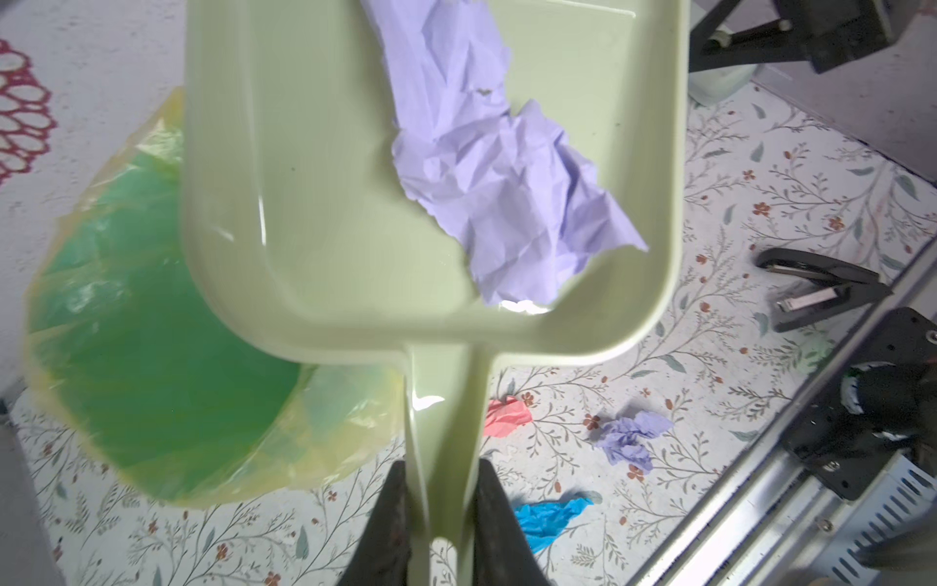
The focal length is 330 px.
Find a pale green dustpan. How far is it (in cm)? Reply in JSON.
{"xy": [355, 203], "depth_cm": 9.8}
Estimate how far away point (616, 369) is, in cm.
39.1
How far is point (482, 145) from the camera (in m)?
0.092
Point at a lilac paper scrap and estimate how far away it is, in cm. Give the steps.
Location: (487, 152)
Endpoints: (405, 192), (537, 103)
Size in pixels = sqrt((537 - 405)**2 + (192 - 103)**2) = 159 px
Physical size ~ 4.8 cm
Distance = focal length * physical size / size in pixels = 330 * 4.8 / 159 = 10.0 cm
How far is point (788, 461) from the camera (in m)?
0.343
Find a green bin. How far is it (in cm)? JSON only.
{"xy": [152, 330], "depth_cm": 23.4}
